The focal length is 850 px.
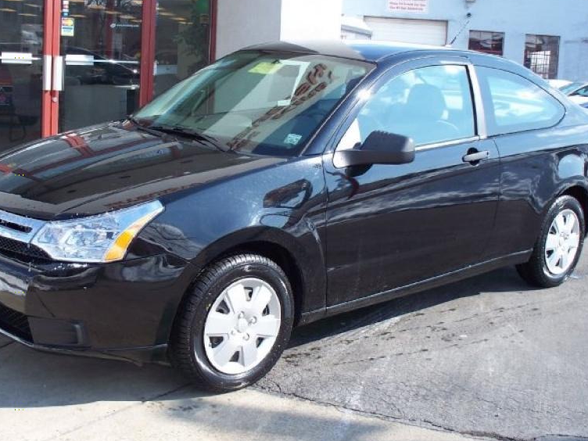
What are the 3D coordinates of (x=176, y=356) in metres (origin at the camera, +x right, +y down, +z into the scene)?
(-0.54, 0.62, 3.89)

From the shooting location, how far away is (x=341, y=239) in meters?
4.36

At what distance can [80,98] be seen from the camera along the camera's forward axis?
8.42m

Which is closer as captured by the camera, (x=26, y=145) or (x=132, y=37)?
(x=26, y=145)

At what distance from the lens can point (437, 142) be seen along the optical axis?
495 centimetres

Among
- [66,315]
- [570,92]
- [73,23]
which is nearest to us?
[66,315]

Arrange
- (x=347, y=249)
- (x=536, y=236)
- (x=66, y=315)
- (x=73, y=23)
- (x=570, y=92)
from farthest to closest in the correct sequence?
(x=570, y=92) > (x=73, y=23) > (x=536, y=236) > (x=347, y=249) > (x=66, y=315)

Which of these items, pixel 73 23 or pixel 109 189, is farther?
pixel 73 23

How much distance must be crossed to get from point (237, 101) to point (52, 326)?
75.9 inches

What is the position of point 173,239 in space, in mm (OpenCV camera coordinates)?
(-530, 85, 3732)

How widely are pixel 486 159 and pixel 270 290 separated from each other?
5.92 ft

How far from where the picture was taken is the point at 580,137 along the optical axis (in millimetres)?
5978

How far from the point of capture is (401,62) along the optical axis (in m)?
4.89

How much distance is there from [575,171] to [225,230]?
306cm

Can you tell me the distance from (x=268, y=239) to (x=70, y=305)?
0.97 m

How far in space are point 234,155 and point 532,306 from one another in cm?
249

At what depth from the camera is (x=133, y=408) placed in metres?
3.90

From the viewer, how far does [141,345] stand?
3764mm

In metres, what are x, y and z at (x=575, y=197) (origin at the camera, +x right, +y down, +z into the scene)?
(1.98, -0.16, 6.07)

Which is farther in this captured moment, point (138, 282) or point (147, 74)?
point (147, 74)

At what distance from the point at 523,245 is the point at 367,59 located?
1.71 m

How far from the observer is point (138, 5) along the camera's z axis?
28.6 feet

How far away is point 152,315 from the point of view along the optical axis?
372 centimetres
